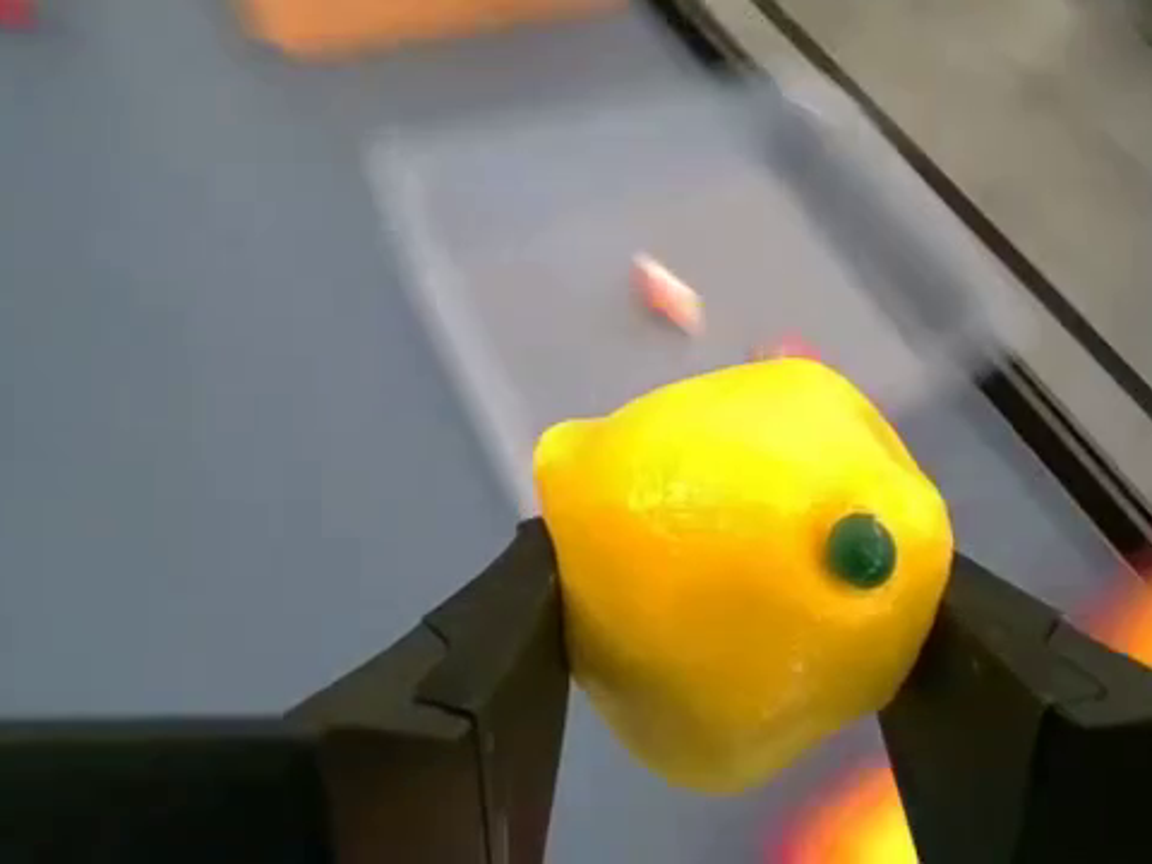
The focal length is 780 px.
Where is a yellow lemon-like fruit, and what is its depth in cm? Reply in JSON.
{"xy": [738, 565], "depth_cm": 8.0}
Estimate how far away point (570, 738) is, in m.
0.299
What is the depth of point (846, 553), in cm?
7.6
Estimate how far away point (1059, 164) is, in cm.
197.3
